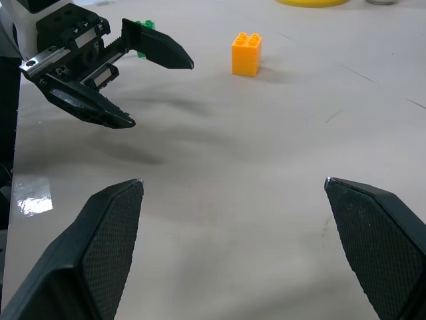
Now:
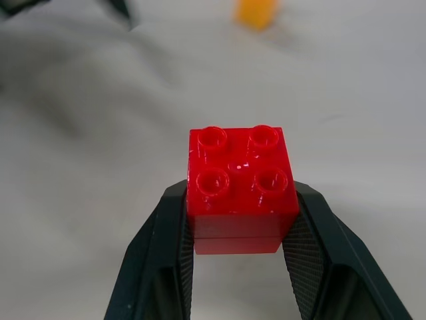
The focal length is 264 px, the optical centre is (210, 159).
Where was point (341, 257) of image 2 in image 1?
on the gripper
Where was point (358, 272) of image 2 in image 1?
on the gripper
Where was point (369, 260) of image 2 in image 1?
on the gripper
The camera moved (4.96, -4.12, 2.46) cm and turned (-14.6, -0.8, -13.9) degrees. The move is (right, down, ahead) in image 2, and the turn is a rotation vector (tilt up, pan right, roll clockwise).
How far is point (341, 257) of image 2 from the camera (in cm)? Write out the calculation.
Match in image 1: it moves with the camera, so can't triangulate
Depth by eye ≈ 5.9 cm
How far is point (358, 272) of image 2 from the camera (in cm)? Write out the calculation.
Match in image 1: it moves with the camera, so can't triangulate
Depth by eye ≈ 5.7 cm
